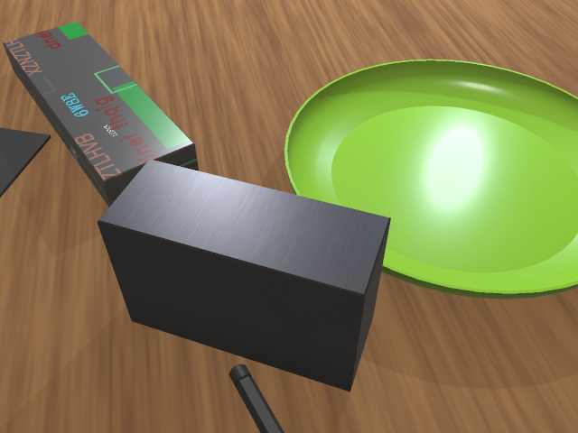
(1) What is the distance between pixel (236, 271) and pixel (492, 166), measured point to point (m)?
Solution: 0.244
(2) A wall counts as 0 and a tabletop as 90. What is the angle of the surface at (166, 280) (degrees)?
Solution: 0
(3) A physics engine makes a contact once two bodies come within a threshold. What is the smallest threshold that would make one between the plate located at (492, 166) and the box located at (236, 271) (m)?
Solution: 0.017
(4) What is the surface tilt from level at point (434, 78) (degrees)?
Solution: 36
